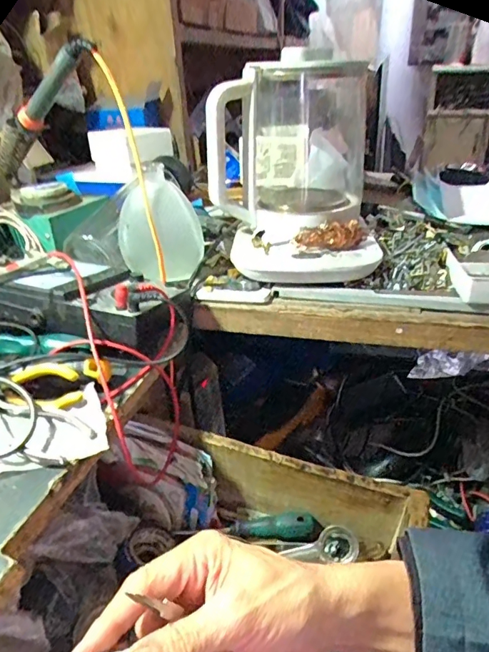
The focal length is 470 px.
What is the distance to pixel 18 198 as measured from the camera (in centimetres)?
58.9

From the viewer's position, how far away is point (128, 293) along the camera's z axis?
42.0cm

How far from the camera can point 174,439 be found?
0.469 meters

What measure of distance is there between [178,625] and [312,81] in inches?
19.61

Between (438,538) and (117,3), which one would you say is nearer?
(438,538)

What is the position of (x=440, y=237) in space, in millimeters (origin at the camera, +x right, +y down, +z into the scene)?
(223, -100, 539)

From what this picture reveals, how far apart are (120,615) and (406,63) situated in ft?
7.035

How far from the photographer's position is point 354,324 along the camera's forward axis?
1.575ft

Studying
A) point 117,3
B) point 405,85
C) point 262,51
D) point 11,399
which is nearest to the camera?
point 11,399

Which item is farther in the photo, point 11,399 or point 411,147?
point 411,147

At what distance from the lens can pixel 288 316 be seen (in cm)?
49.9

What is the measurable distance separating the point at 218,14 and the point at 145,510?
1025mm

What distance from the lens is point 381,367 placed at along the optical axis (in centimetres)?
80.4

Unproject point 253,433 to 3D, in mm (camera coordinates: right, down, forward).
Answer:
(18, 202, 893)

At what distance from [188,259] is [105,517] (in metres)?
0.284

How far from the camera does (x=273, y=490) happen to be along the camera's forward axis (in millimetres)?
471

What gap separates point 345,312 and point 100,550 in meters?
0.320

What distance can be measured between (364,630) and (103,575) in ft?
0.805

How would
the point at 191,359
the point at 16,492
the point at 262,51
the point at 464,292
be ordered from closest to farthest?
1. the point at 16,492
2. the point at 464,292
3. the point at 191,359
4. the point at 262,51

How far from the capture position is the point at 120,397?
0.405 m

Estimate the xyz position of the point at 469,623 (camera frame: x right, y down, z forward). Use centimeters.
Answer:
(13.3, 17.6, 28.1)

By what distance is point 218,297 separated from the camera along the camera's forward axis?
20.47 inches

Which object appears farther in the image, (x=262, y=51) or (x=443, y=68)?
(x=443, y=68)
